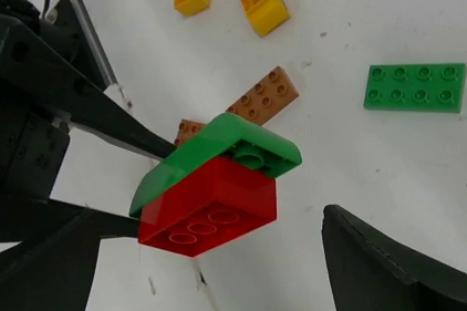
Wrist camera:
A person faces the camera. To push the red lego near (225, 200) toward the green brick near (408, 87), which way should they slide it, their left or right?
left
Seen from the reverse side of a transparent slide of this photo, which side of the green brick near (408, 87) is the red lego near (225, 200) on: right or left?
right
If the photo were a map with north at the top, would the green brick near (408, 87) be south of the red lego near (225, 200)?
no
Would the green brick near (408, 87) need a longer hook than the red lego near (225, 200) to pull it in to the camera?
yes
